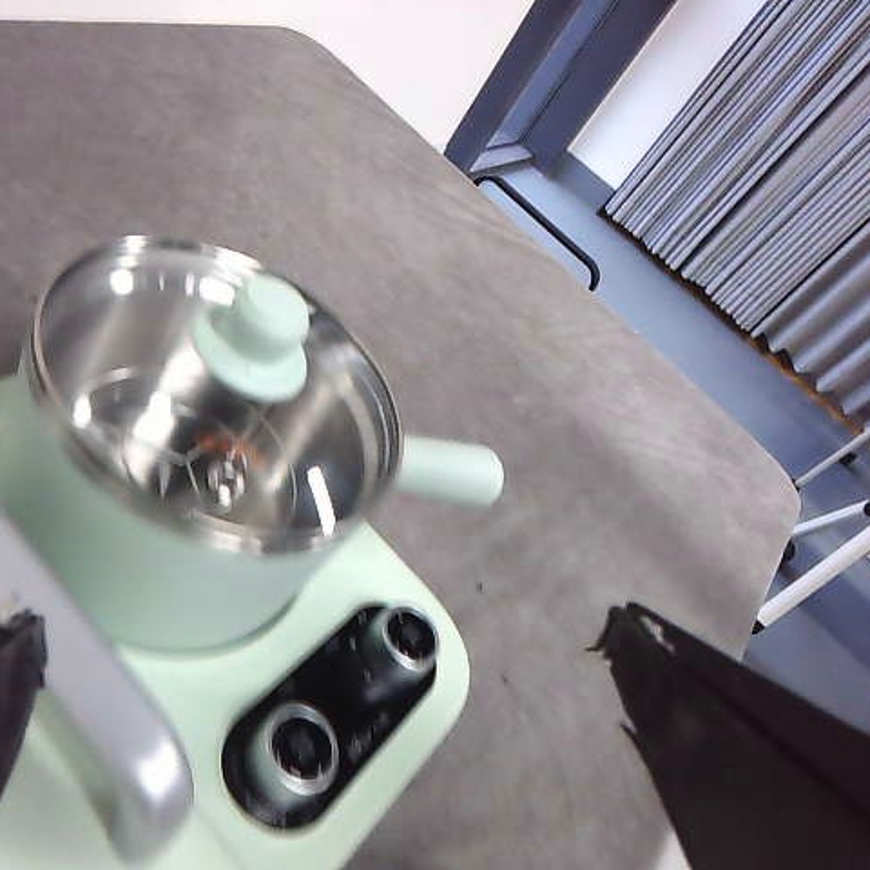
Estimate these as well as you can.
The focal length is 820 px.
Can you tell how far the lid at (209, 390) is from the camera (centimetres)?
31.1

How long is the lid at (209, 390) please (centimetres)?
15.3

